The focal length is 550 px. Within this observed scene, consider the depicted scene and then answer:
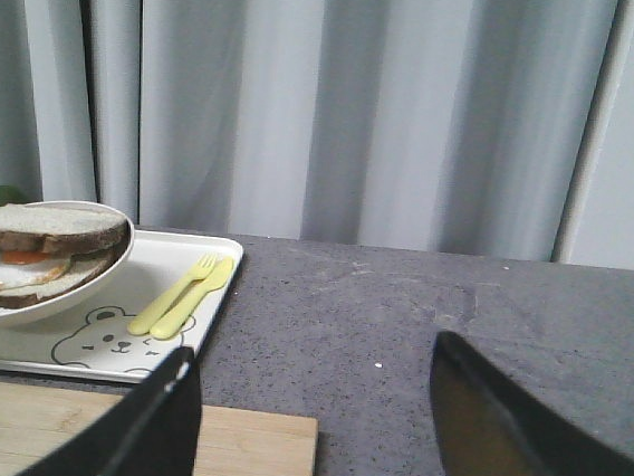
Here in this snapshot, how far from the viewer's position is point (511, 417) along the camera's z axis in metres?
0.081

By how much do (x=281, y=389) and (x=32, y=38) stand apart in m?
0.518

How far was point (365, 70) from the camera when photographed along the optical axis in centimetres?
67.6

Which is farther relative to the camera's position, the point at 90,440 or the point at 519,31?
the point at 519,31

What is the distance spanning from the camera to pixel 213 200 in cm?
77.0

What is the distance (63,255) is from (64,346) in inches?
3.15

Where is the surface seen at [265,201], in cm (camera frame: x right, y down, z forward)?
(-7.1, -5.0, 74.8)

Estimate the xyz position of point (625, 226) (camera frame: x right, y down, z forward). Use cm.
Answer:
(37.5, -1.4, 67.9)

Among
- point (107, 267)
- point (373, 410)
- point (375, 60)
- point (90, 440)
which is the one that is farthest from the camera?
point (375, 60)

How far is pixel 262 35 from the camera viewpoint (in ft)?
2.187

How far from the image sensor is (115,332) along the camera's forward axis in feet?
1.662

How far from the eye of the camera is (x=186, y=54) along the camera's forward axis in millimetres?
661

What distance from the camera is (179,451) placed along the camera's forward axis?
9.4 cm

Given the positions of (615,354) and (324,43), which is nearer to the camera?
(615,354)

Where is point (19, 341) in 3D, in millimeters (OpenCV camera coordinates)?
(-262, 91, 485)

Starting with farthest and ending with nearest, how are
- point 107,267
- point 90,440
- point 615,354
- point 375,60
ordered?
point 375,60
point 615,354
point 107,267
point 90,440

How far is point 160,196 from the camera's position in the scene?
728 millimetres

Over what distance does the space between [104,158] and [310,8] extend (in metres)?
0.323

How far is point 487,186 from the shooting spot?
28.64 inches

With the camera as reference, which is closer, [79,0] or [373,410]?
[373,410]

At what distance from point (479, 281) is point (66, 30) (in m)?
0.567

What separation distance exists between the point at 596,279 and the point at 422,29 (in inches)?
14.29

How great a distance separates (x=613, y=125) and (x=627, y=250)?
163 mm
